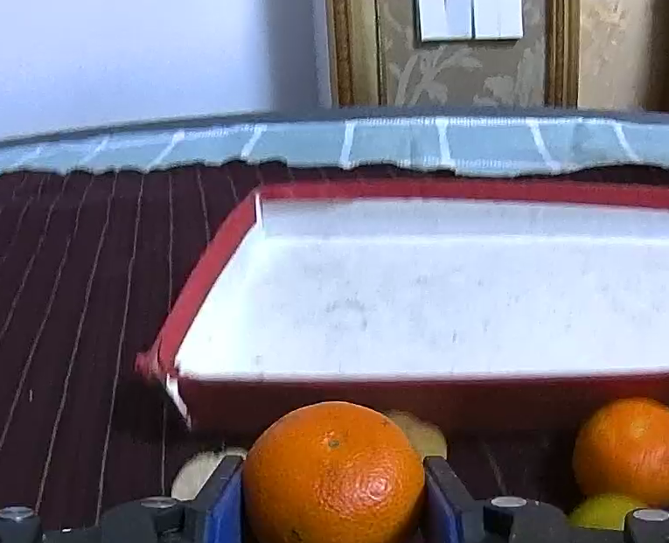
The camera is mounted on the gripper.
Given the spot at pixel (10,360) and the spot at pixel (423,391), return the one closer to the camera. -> the spot at pixel (423,391)
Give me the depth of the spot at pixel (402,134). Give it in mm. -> approx. 626 millimeters
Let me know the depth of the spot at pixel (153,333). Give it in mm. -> approx. 329 millimeters
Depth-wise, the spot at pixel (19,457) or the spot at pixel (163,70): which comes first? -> the spot at pixel (19,457)
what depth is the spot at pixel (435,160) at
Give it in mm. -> approx. 563 millimeters
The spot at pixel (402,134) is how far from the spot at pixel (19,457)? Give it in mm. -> approx. 478 millimeters
